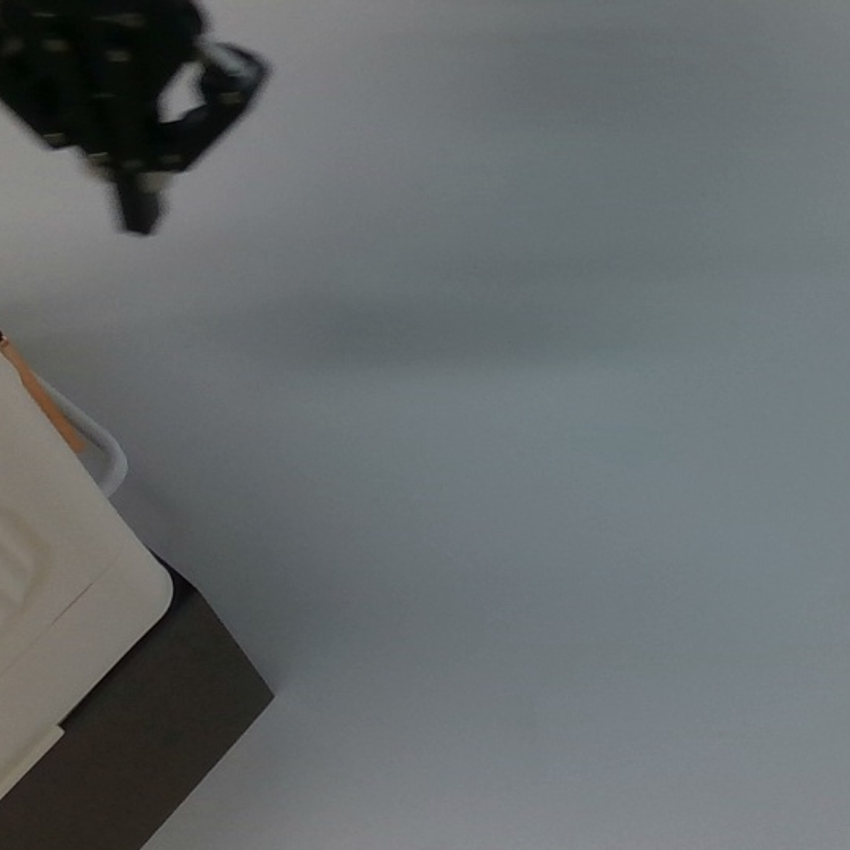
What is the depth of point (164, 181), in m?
0.631
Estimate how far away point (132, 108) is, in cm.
57.9
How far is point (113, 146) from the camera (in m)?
0.607
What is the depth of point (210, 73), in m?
0.575
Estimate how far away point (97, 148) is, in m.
0.603
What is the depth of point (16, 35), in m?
0.570
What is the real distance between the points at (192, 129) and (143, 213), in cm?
6.4
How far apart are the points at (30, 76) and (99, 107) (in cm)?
3.3
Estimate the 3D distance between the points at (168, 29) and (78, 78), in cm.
4.8
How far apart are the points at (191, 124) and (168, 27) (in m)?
0.044
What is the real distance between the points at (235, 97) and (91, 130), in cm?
7.3
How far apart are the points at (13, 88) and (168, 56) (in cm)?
7.5
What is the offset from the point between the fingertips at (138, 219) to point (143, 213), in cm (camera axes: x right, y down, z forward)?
0.6, -0.1, -1.3
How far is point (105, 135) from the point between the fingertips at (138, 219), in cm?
5.5
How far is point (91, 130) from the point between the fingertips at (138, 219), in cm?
5.8
